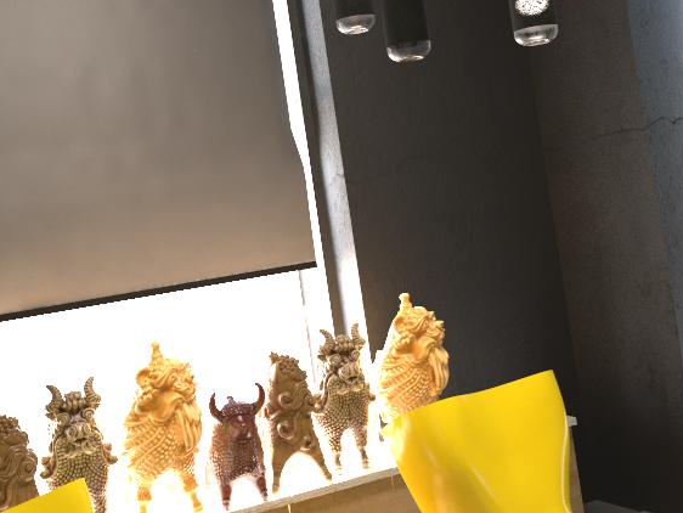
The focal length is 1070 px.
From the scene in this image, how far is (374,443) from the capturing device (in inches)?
189

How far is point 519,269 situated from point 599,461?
3.23 ft

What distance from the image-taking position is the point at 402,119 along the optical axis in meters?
4.87

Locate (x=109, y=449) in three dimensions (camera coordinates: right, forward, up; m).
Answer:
(-0.82, 3.85, -0.68)

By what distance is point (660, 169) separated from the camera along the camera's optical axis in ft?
15.4

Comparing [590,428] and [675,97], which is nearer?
[675,97]

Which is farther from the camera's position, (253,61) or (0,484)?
(253,61)

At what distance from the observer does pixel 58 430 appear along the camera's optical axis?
3719 millimetres

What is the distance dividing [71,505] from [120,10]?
2.21 m

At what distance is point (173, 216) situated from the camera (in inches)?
180

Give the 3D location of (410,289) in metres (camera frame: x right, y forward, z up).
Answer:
(0.30, 4.88, -0.15)

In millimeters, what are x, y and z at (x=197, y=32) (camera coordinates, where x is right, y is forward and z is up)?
(-632, 4636, 984)

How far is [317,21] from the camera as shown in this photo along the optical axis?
472cm

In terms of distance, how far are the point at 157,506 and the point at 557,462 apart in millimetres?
1509

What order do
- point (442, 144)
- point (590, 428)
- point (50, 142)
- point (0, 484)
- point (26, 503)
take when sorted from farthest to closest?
point (590, 428)
point (442, 144)
point (50, 142)
point (0, 484)
point (26, 503)

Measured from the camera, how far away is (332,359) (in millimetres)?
4205

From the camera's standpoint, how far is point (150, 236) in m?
4.52

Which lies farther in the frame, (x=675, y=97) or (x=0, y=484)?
(x=675, y=97)

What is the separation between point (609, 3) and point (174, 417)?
102 inches

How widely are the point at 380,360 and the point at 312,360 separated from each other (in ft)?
2.81

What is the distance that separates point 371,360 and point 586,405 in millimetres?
1186

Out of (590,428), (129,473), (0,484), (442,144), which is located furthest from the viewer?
(590,428)

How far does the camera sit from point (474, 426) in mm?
3709
